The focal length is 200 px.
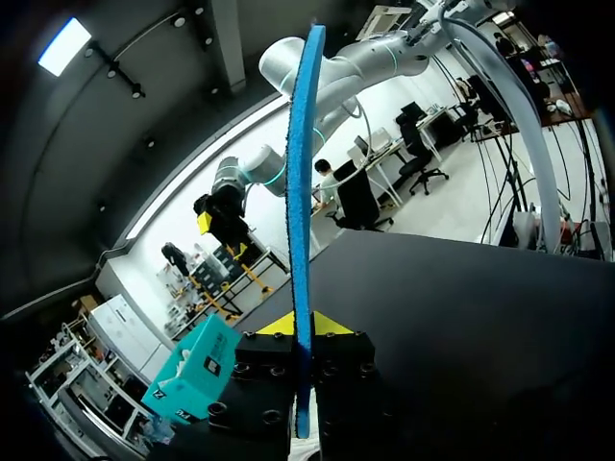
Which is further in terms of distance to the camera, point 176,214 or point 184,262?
point 176,214

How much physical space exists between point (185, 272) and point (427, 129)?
518.2 cm

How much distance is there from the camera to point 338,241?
3.101ft

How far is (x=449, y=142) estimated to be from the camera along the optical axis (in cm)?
328.3

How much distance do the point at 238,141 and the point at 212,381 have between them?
339.1cm

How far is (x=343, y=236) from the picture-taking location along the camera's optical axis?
3.106ft

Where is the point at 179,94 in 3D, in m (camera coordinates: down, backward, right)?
(-2.007, -1.937, -1.796)

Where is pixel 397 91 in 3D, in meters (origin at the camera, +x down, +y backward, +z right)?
(-3.187, -3.317, 2.029)

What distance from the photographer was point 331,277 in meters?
0.683

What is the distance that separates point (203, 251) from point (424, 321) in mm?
3363

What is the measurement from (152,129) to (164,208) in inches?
56.13

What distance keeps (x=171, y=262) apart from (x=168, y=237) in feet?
3.118

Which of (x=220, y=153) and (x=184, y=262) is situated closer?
(x=184, y=262)

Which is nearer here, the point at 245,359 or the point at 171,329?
the point at 245,359

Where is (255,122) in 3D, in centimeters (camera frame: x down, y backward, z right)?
(-189.8, -295.4, -84.6)

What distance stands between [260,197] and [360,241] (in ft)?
8.555

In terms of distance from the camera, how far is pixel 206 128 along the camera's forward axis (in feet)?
8.525

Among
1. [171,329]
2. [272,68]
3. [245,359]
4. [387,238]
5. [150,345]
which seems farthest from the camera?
[171,329]

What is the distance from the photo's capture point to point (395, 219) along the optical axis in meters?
2.620

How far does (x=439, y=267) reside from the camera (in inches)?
13.34

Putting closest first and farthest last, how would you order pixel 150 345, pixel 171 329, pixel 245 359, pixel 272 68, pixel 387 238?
pixel 245 359 → pixel 272 68 → pixel 387 238 → pixel 150 345 → pixel 171 329

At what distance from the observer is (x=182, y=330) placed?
2.633 meters

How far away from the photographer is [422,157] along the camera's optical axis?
2.516 m
